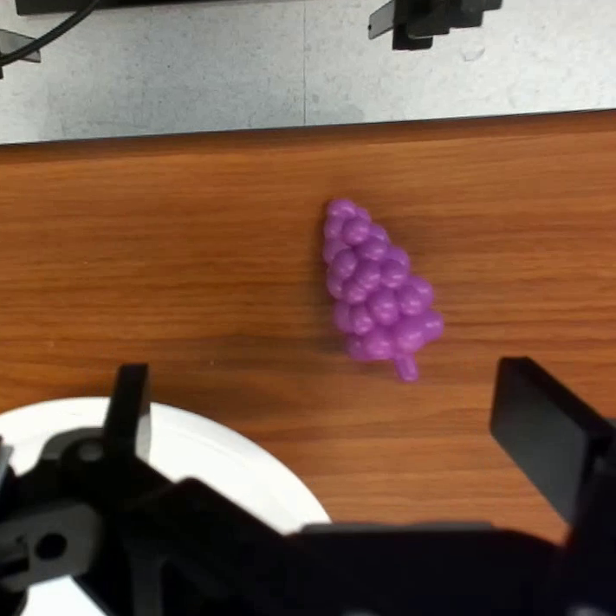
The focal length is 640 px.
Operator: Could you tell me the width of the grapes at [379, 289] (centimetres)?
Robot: 3.5 cm
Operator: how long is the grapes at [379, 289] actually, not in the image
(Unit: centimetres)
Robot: 8.2 cm
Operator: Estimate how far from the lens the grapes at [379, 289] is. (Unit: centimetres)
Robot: 25.0 cm
